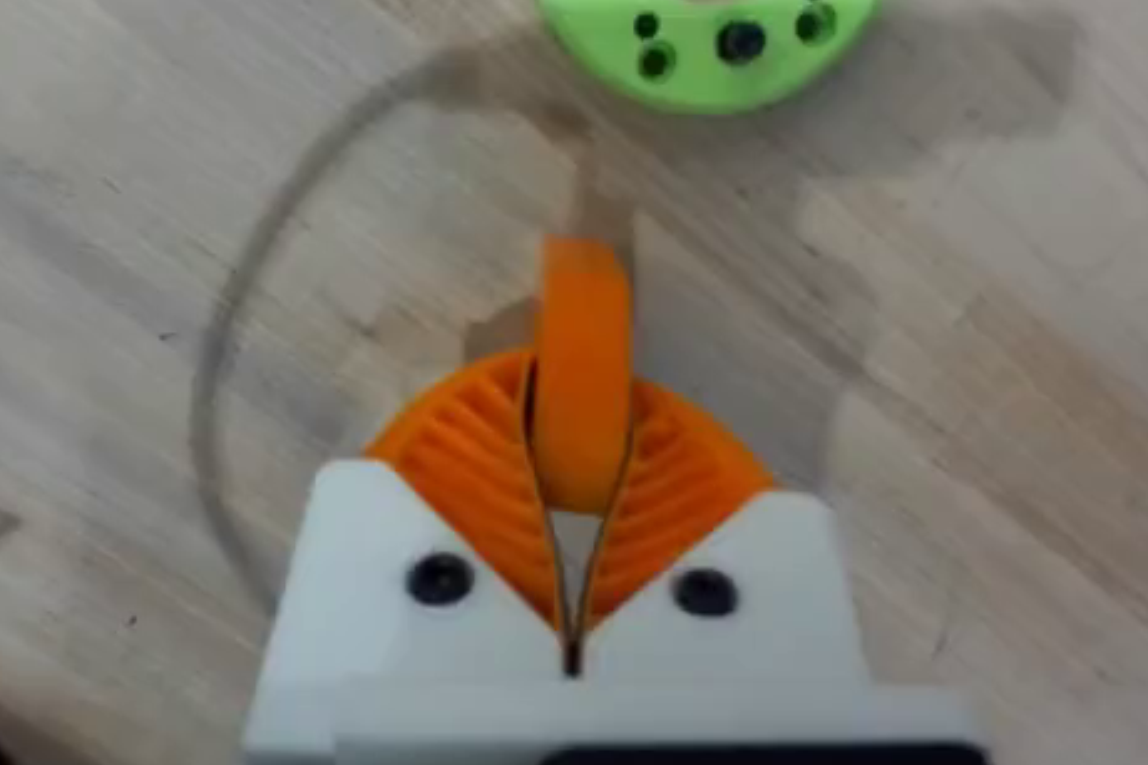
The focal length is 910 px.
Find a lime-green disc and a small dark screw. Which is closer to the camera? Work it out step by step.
Lime-green disc: pixel (697, 55), depth: about 21.5 cm
Small dark screw: pixel (443, 572), depth: about 14.1 cm
Compare the depths: 14.1 < 21.5
Closer to the camera: small dark screw
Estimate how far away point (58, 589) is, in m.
0.285
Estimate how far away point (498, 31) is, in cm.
23.3
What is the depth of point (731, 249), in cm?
24.9
